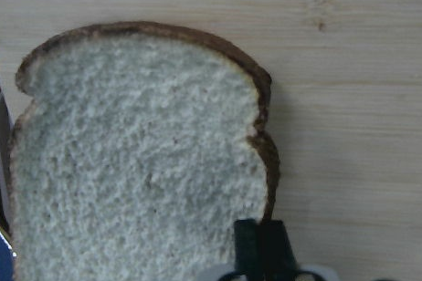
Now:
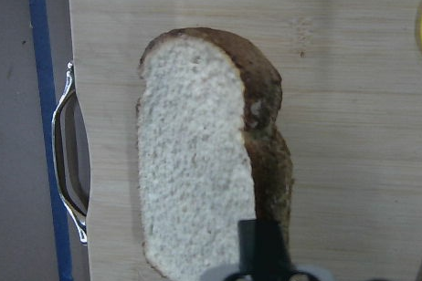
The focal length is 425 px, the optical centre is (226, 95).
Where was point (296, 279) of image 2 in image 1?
on the gripper
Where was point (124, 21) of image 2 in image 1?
out of view
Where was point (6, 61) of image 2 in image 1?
out of view
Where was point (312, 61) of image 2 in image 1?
[337, 37]
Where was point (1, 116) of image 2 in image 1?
out of view
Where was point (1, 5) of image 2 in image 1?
out of view
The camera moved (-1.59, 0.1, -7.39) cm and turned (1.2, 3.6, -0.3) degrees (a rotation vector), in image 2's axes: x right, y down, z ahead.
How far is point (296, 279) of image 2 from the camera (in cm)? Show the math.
Match in image 1: it moves with the camera, so can't triangulate
Estimated depth ≈ 11.3 cm
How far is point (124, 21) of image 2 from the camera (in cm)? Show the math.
Match in image 1: out of view, so can't triangulate
Estimated depth ≈ 22.3 cm
